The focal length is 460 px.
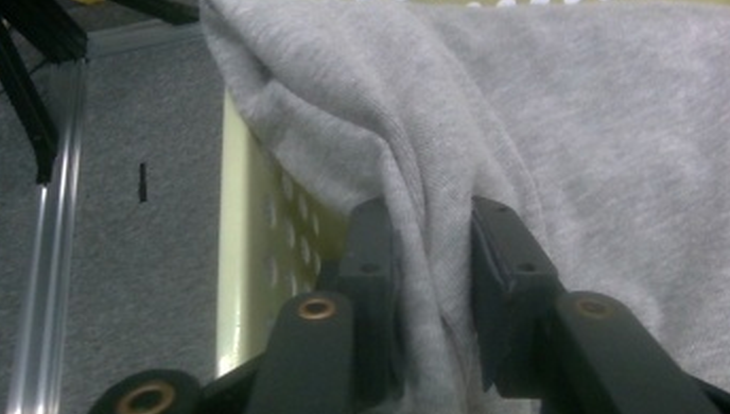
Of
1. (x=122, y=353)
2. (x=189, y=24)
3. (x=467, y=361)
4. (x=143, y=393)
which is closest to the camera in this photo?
(x=143, y=393)

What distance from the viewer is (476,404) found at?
8.6 centimetres

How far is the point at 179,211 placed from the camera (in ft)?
3.052

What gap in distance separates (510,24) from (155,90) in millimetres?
1050

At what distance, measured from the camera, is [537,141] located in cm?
15.6

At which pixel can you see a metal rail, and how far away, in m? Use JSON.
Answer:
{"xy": [51, 272], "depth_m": 0.912}

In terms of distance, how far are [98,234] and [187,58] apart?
44.2 centimetres

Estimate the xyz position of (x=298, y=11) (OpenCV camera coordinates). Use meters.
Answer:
(-0.016, -0.048, 0.112)

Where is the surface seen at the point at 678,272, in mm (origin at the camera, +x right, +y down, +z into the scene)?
(87, 18, 124)

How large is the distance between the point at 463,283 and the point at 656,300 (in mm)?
69

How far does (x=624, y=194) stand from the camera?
14.1cm

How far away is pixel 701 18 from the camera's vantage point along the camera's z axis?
0.166m

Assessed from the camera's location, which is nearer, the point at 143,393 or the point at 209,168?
the point at 143,393

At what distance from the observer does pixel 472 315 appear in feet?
0.290

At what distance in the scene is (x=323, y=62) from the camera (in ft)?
0.332

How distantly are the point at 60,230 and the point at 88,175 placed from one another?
0.127 m

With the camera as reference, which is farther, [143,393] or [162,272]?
[162,272]

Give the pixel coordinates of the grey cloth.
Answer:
[527, 153]

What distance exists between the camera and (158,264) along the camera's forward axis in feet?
2.926
